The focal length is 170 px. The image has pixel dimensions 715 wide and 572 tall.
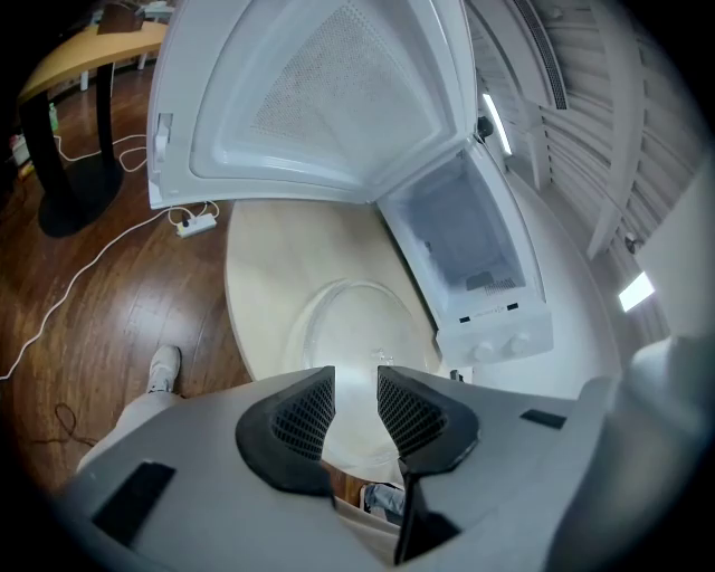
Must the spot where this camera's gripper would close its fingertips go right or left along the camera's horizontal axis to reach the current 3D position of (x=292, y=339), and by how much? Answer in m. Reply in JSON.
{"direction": "left", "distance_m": 0.072}

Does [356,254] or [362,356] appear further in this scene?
[356,254]

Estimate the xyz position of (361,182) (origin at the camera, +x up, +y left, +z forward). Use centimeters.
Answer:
(16.6, -0.6, 24.8)

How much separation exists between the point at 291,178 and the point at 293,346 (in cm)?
17.7

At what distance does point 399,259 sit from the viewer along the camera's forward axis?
1.261ft

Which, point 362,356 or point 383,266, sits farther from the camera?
point 383,266

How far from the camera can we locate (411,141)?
0.617ft

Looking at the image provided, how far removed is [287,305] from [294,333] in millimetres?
29

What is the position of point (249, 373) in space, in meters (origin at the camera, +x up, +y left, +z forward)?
(-0.075, 0.092, 0.120)

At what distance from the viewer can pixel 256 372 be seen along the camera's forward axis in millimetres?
121

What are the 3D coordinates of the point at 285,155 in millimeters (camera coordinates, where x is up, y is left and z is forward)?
(123, 69, 130)

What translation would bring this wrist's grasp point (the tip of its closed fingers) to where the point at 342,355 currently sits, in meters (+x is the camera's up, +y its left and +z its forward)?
(-0.029, 0.026, 0.079)

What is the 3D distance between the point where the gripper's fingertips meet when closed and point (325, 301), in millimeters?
106

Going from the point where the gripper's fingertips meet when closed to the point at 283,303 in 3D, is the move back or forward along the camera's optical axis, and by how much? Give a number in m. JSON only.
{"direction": "forward", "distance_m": 0.050}

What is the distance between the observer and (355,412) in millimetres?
173

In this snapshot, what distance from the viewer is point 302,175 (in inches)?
6.51

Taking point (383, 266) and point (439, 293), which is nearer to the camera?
point (383, 266)

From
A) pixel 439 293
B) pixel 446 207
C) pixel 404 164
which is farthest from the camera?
pixel 446 207

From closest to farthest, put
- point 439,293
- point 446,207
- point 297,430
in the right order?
point 297,430
point 439,293
point 446,207

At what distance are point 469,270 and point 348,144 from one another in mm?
517

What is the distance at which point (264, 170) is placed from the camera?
0.129 metres

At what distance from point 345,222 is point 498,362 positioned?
429 mm

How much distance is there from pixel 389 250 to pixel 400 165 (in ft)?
0.564

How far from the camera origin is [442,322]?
0.368 m

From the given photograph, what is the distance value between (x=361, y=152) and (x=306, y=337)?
227 mm

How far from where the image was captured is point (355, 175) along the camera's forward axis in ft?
0.744

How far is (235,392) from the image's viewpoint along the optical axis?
0.203ft
